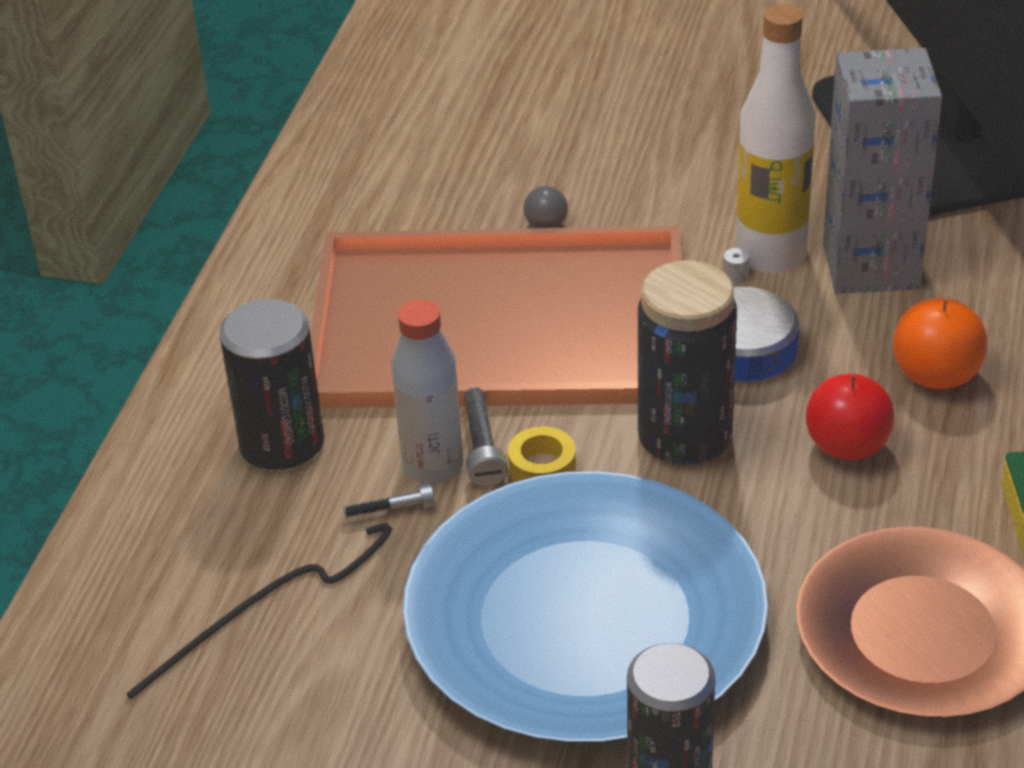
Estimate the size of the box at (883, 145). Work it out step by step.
Physical span ≈ 20.1 cm
Opposite edges: (873, 291), (890, 50)
Span in pixels = √((890 − 873)² + (291 − 50)²) = 242 px
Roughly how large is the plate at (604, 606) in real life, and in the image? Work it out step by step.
Physical span ≈ 25.2 cm
Opposite edges: (403, 606), (767, 606)
Span in pixels = 767 − 403 = 364 px
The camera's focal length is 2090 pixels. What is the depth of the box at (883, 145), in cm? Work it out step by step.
Depth = focal length × physical span / span in pixels = 2090 × 20.1 / 242 = 173.6 cm
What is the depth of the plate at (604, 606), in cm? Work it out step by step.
Depth = focal length × physical span / span in pixels = 2090 × 25.2 / 364 = 144.7 cm
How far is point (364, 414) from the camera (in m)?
1.64
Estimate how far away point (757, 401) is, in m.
1.63
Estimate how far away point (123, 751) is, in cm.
139.5
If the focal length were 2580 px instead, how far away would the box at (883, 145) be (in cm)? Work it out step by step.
Depth = focal length × physical span / span in pixels = 2580 × 20.1 / 242 = 214.3 cm
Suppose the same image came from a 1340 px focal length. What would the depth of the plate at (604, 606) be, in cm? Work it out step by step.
Depth = focal length × physical span / span in pixels = 1340 × 25.2 / 364 = 92.8 cm
